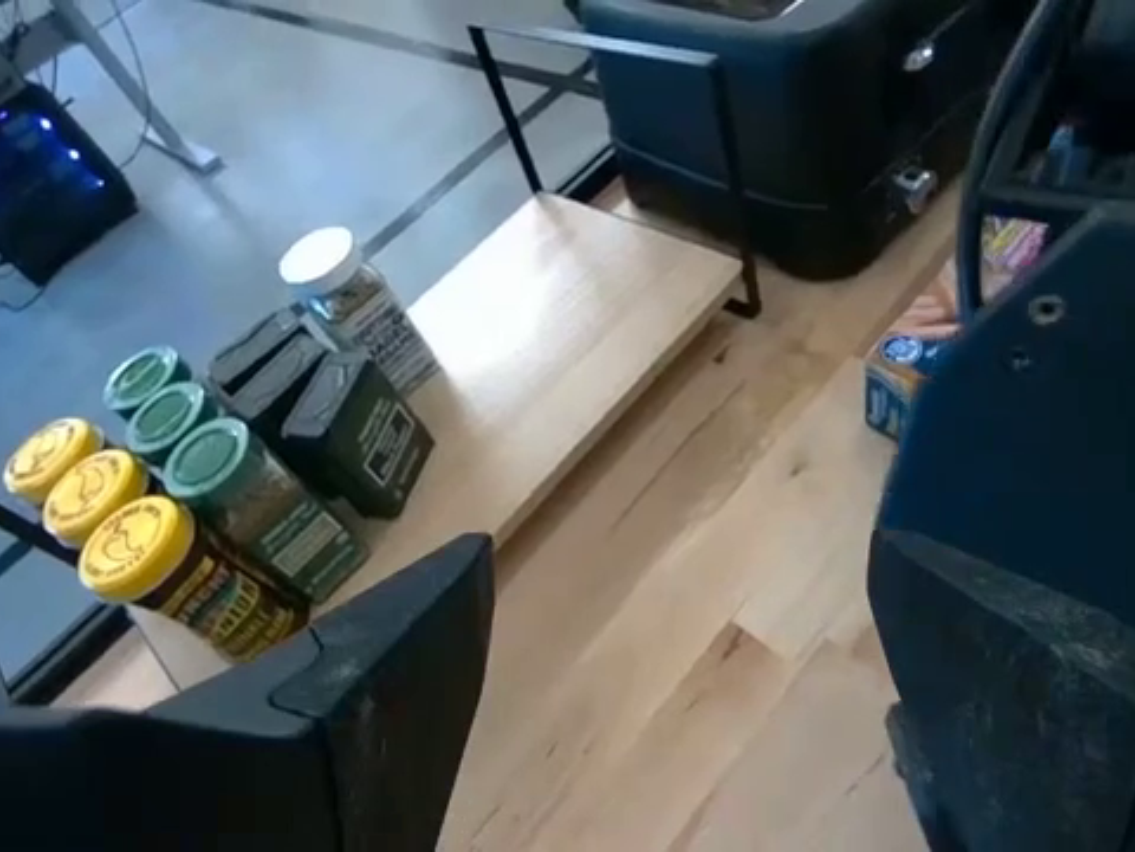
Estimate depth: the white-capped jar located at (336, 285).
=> Roughly 427 mm.
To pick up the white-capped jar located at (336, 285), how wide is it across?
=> Roughly 44 mm.
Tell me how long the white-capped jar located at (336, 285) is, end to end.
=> Roughly 111 mm.
